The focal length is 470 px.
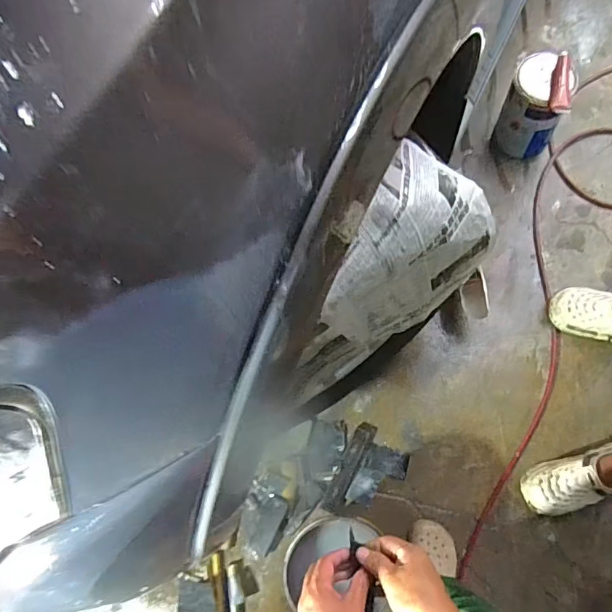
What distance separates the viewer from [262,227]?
1.189 feet

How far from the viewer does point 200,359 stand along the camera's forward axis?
0.373 metres

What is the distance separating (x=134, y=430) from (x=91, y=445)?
0.103 feet

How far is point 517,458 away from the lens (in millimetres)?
1155

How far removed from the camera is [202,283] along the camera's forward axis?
1.151ft

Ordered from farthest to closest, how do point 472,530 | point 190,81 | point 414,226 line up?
point 472,530
point 414,226
point 190,81

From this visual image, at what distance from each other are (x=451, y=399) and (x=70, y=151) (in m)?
1.145

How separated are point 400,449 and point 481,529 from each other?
0.955ft

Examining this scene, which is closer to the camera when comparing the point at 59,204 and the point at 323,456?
the point at 59,204

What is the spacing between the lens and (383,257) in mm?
659

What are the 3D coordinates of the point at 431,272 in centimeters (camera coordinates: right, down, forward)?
(21.9, -5.2, 82.2)

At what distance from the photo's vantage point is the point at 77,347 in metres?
0.317

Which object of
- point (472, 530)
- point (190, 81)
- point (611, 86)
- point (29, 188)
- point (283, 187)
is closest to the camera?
point (29, 188)

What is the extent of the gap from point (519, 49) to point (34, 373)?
1806mm

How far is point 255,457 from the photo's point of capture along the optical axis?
1.213 m

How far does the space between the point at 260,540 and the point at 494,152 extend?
53.07 inches

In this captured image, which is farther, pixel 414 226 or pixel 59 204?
pixel 414 226

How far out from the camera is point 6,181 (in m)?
0.277

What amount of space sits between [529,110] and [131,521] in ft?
4.719

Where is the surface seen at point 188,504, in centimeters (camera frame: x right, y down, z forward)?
(-11.6, 19.9, 45.4)

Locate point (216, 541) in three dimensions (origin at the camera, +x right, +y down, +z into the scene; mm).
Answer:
(-233, 620, 1172)

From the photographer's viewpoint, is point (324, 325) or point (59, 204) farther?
point (324, 325)

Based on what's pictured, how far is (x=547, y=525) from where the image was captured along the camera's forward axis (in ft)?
3.594
